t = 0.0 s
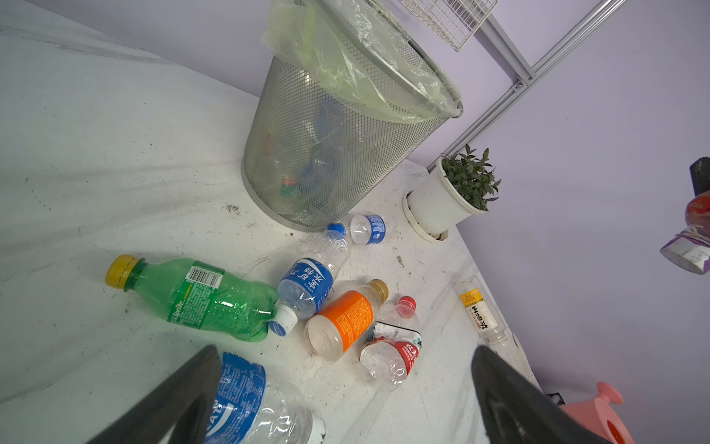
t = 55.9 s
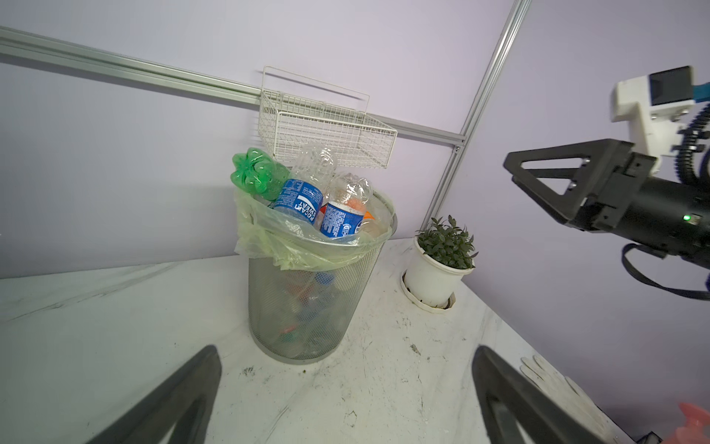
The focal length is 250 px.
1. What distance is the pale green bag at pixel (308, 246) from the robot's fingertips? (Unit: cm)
23.4
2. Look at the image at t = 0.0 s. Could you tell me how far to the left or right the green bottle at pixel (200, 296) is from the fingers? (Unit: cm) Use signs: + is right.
-14.4
